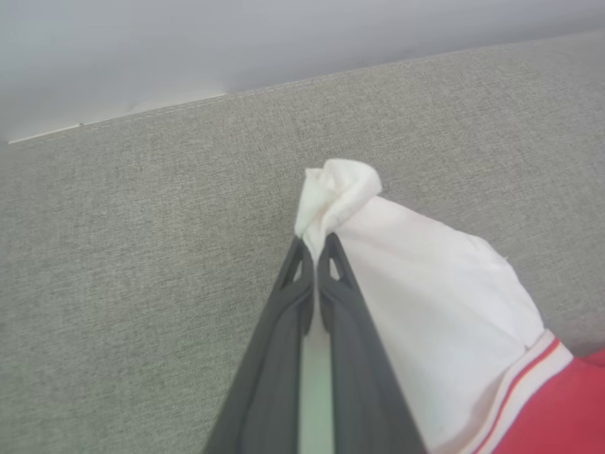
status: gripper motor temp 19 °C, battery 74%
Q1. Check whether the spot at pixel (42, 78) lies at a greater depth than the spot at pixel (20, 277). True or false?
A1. true

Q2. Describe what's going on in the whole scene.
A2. A dark gripper is holding a bunched-up piece of white cloth between its fingertips. The rest of the cloth lies on a grey textured surface, with a red section and red-and-white striping at the lower right. A plain pale surface runs along the top of the view.

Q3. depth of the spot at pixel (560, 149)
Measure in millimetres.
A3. roughly 180 mm

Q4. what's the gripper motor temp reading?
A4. The gripper motor temp is 19 °C.

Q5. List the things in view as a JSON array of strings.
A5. ["dark gripper fingers", "white and red cloth", "grey textured surface", "pale wall-like surface"]

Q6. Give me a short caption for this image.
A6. Gripper pinching white fabric

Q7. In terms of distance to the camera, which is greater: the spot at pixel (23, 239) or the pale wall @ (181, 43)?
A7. the pale wall @ (181, 43)

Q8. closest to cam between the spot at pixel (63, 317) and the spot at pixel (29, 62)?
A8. the spot at pixel (63, 317)

